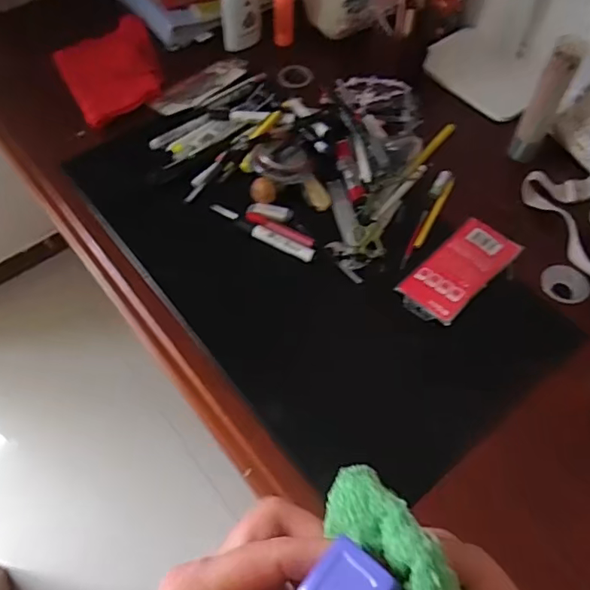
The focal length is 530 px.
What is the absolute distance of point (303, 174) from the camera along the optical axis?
0.76 m

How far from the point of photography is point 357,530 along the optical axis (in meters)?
0.21

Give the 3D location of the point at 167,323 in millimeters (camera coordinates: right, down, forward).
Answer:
(-157, 35, 653)

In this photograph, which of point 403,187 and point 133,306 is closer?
point 133,306

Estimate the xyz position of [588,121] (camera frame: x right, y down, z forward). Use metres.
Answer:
(0.417, -0.246, 0.754)

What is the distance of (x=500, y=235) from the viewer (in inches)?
28.11

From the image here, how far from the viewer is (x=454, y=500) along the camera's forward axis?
0.56 metres

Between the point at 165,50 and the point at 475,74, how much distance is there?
566 millimetres

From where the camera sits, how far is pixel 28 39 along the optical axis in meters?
1.02

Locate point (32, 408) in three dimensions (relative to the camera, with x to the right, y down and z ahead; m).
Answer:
(-0.906, 0.391, 1.834)

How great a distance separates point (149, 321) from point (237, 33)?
542mm

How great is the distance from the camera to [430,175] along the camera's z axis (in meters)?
0.78

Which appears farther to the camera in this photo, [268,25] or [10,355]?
[10,355]

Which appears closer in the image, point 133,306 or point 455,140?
point 133,306

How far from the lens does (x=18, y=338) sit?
1731 mm

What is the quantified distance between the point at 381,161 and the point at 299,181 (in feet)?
0.40

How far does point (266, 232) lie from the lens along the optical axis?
2.347 ft

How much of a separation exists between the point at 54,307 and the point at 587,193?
62.29 inches

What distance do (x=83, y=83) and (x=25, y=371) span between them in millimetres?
1228

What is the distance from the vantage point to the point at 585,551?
0.55m

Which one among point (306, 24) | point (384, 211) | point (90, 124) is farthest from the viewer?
point (306, 24)

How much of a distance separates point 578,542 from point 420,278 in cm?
33.3

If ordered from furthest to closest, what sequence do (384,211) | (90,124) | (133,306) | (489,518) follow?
(90,124)
(384,211)
(133,306)
(489,518)
